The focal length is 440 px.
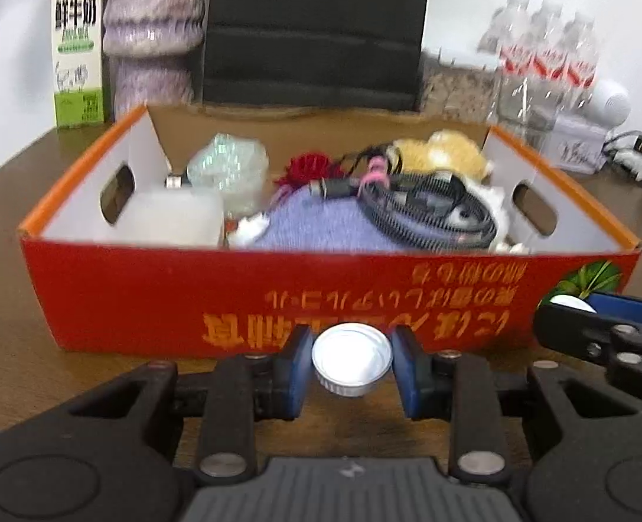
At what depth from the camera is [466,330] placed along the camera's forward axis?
8.66 inches

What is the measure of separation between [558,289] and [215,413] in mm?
196

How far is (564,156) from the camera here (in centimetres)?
52.8

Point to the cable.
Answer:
[429,210]

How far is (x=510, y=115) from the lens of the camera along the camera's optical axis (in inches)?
19.73

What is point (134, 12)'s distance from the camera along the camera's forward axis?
42.0 cm

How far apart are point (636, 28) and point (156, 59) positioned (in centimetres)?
76.3

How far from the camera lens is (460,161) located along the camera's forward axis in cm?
34.3

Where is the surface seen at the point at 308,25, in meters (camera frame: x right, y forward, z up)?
(-0.019, 0.458, 0.270)

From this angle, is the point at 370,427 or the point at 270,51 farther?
the point at 270,51

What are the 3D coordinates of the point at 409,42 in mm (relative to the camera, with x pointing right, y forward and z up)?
(101, 464, 254)

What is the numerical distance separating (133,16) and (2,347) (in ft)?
1.309

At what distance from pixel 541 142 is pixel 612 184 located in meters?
0.122

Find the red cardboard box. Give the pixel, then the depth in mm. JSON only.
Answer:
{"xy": [264, 293], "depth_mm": 190}

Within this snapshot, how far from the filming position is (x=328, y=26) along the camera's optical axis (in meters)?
0.459

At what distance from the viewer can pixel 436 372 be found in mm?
107

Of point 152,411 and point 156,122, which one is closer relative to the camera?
point 152,411

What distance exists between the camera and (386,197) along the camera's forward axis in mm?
264

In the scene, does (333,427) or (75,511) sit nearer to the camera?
(75,511)
